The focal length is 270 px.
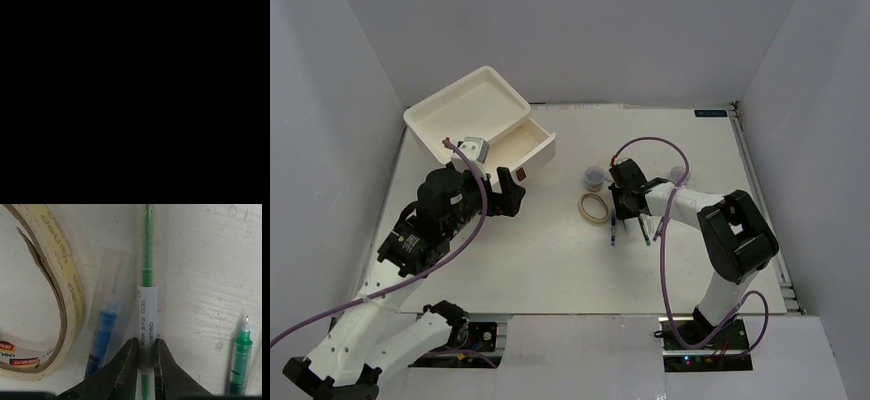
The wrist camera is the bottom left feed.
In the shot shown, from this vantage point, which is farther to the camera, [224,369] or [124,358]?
[224,369]

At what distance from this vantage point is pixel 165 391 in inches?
3.10

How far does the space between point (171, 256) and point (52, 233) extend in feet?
0.177

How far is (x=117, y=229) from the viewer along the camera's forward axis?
0.130m

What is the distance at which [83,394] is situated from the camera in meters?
0.077

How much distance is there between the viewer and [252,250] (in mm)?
127

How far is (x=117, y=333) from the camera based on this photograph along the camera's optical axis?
0.145 m

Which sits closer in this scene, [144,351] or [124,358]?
[124,358]

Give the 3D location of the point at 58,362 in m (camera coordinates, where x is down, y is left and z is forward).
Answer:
(0.031, 0.036, 0.141)

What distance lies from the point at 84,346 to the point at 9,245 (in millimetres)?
62

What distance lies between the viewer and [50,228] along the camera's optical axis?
122 mm

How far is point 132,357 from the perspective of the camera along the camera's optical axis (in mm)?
120

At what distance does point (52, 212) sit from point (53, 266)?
2.7cm

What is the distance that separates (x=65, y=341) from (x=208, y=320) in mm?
73

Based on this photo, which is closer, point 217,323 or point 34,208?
point 34,208

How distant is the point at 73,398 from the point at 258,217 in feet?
0.360

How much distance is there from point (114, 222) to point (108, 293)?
0.034 metres

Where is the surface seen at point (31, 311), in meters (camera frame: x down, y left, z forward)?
(0.005, 0.051, 0.147)

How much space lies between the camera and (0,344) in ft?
0.495

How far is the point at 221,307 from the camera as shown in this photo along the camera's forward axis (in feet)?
0.447

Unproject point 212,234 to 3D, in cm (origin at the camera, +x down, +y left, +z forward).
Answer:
(-3.1, -3.8, 12.6)
